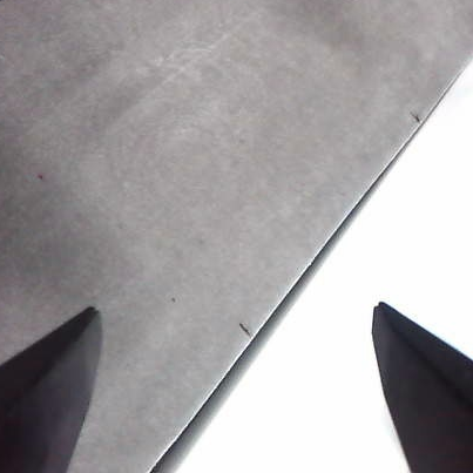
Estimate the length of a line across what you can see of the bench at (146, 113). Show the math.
Actual size ≈ 23.6 cm
Edge pixels: (2, 1), (319, 248)
Size in pixels = √((319 - 2)² + (248 - 1)²) = 402 px
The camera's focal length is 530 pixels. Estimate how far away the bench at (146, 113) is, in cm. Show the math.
Depth = focal length × actual size / size in pixels = 530 × 23.6 / 402 = 31.1 cm
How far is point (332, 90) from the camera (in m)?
0.38
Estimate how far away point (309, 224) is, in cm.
34.2
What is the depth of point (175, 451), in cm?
27.1
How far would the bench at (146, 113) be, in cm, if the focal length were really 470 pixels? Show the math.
Depth = focal length × actual size / size in pixels = 470 × 23.6 / 402 = 27.6 cm
